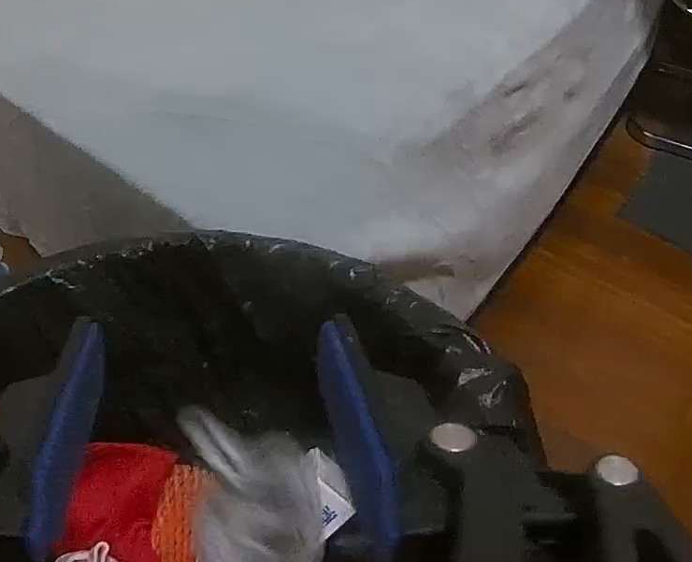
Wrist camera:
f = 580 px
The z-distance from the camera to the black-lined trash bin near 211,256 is 31.9 cm.
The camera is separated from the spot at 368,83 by 57.9 cm.
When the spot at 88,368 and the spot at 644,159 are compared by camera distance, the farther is the spot at 644,159.
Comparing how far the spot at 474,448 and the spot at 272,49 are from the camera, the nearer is the spot at 474,448.
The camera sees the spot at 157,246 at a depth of 31.7 cm.
